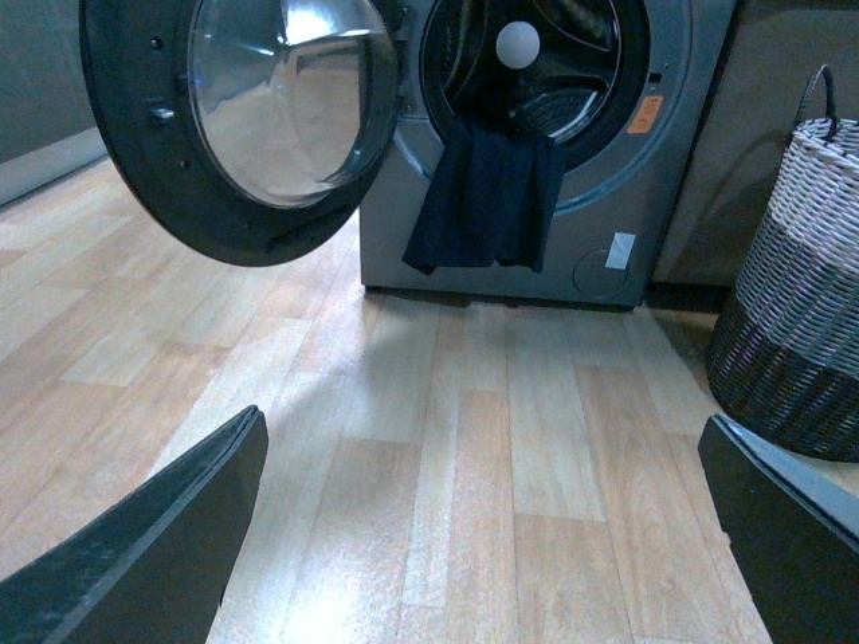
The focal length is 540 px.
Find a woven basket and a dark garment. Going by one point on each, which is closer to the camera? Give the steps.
Woven basket: at (783, 361), depth ~ 83.4 cm
Dark garment: at (490, 201), depth ~ 93.8 cm
Depths: 83.4 < 93.8
Answer: woven basket
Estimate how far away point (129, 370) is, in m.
0.921
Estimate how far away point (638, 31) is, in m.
0.856
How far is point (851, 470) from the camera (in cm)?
86.0
